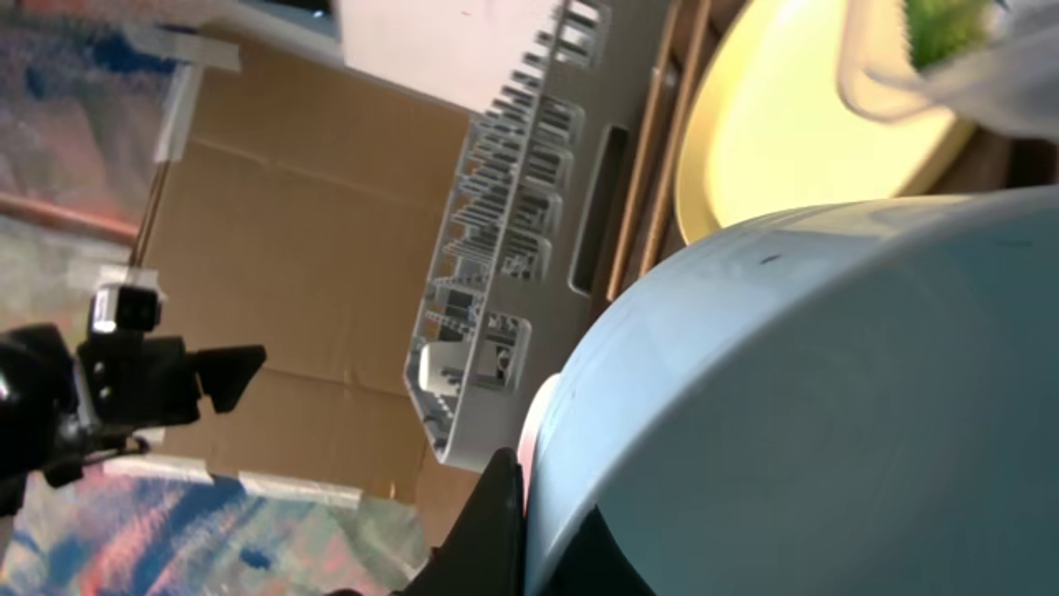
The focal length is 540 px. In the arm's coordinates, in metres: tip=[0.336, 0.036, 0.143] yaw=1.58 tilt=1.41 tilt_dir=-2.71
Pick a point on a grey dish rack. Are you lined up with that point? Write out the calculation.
Grey dish rack: at (550, 143)
Spot straight below the gripper: (905, 546)
Gap right in the picture ~ -0.157 m
Gap up in the picture ~ 0.357 m
Picture right, in the arm's axes = (cos(yaw), sin(yaw)) = (cos(1.58), sin(1.58)) = (-0.009, 1.000)
Picture up, in the arm's axes = (-sin(yaw), cos(yaw)) = (-1.000, -0.009)
Move = gap right * picture right + gap up * picture up = -0.157 * (-0.009, 1.000) + 0.357 * (-1.000, -0.009) = (-0.356, -0.160) m
New position = tip + move = (0.336, 0.036) + (-0.356, -0.160) = (-0.020, -0.124) m
Distance to move = sqrt((-0.356)**2 + (-0.160)**2) = 0.390 m
Lined up (within 0.02 m)? 0.390 >= 0.02, so no
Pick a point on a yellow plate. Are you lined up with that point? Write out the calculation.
Yellow plate: at (781, 151)
Spot straight below the gripper: (905, 546)
Gap right in the picture ~ -0.021 m
Gap up in the picture ~ 0.206 m
Picture right, in the arm's axes = (cos(yaw), sin(yaw)) = (cos(1.58), sin(1.58)) = (-0.009, 1.000)
Picture up, in the arm's axes = (-sin(yaw), cos(yaw)) = (-1.000, -0.009)
Move = gap right * picture right + gap up * picture up = -0.021 * (-0.009, 1.000) + 0.206 * (-1.000, -0.009) = (-0.206, -0.023) m
New position = tip + move = (0.336, 0.036) + (-0.206, -0.023) = (0.130, 0.013) m
Distance to move = sqrt((-0.206)**2 + (-0.023)**2) = 0.207 m
Lined up (within 0.02 m)? 0.207 >= 0.02, so no
